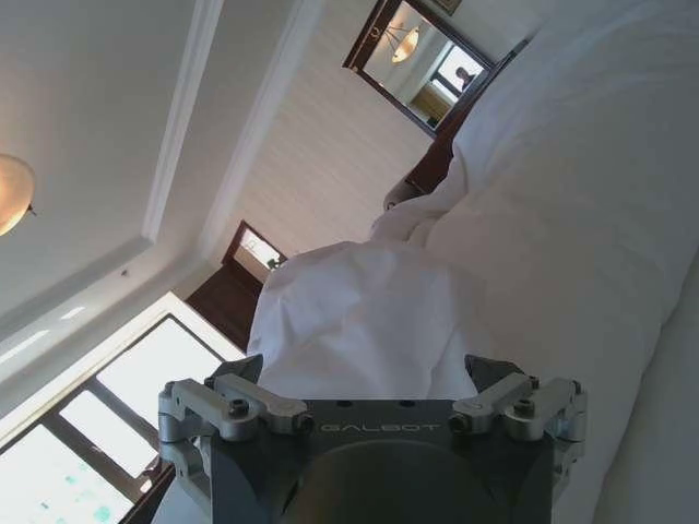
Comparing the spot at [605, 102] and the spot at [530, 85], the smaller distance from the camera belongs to the spot at [605, 102].
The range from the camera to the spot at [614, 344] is 1.0 feet.
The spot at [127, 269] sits 14.1 feet from the camera.
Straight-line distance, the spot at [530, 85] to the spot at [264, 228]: 15.0 feet.
